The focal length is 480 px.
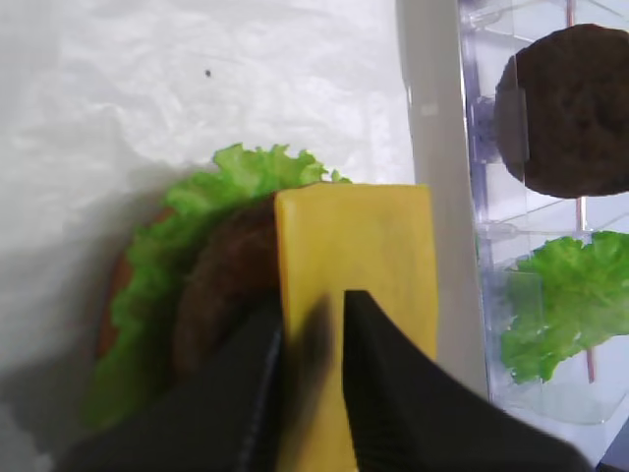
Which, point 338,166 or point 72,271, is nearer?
point 72,271

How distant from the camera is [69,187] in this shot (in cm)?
13.2

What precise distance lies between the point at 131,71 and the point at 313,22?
0.263 feet

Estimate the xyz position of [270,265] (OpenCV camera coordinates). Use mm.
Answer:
(-11, 13, 119)

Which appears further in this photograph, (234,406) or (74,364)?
(74,364)

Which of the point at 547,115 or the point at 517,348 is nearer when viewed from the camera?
the point at 547,115

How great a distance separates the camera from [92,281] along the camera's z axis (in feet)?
0.445

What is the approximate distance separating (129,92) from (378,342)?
0.105 metres

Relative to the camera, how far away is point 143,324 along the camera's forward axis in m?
0.122

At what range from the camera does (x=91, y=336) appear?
0.136 metres

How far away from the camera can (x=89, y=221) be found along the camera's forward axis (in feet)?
0.445

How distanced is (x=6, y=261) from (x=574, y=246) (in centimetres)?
26.6

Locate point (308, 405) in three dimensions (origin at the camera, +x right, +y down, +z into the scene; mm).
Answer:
(-2, 44, 112)

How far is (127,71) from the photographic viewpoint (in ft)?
0.470

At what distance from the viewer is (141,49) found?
0.480ft

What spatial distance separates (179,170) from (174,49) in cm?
3.8

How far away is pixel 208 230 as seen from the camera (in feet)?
0.429

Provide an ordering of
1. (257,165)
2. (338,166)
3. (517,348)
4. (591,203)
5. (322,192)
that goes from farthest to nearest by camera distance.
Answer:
(591,203)
(517,348)
(338,166)
(257,165)
(322,192)

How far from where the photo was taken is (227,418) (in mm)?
64

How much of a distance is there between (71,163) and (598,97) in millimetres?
238

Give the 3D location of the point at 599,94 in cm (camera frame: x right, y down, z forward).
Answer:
(14.1, -5.9, 24.1)

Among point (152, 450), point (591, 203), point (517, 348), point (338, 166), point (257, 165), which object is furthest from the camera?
point (591, 203)
